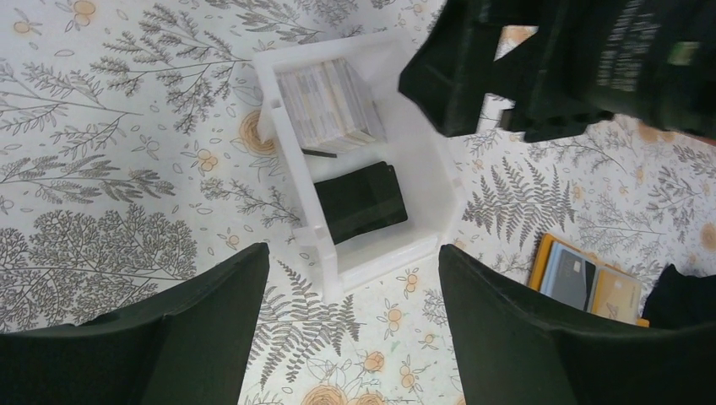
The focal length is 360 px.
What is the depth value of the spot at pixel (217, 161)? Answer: 29.1 cm
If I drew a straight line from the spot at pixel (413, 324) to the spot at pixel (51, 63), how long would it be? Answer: 35.3 cm
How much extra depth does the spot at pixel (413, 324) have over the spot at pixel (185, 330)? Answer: 25.7 cm
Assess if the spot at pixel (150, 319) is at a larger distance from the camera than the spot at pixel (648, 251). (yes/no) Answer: No
